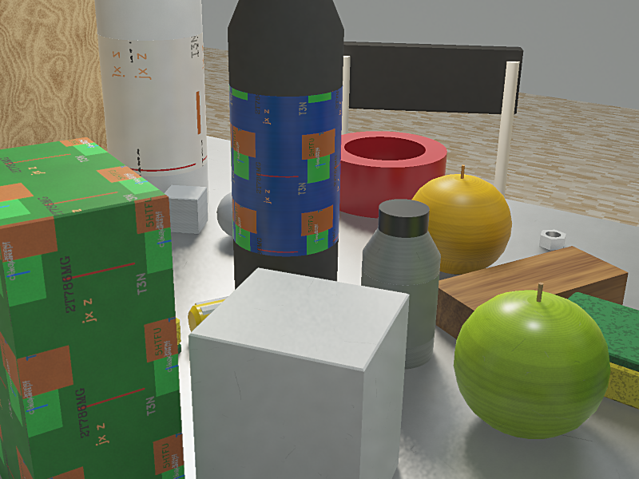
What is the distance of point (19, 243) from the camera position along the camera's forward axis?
293 millimetres

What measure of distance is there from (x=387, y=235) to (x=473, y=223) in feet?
0.412

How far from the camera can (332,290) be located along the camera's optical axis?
1.278 ft

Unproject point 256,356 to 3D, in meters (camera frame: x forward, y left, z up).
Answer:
(0.342, 0.026, -0.048)

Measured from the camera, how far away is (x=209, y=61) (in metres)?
5.961

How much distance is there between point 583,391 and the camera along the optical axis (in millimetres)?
413

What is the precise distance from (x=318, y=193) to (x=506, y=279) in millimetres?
141

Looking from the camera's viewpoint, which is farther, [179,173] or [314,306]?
[179,173]

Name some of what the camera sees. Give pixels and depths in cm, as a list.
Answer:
- box [299,381]: 33.9 cm
- nut [552,239]: 67.8 cm

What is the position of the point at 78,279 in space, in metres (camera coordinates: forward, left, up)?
(0.310, 0.090, -0.015)

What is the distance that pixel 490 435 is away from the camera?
0.451m

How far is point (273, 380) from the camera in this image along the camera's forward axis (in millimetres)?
343

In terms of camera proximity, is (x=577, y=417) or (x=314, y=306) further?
(x=577, y=417)

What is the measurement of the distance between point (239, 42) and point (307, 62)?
4.5cm

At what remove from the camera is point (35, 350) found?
1.019 feet

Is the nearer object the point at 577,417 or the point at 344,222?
the point at 577,417

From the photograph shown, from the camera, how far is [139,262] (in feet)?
1.056

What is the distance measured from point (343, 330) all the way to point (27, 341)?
127 millimetres
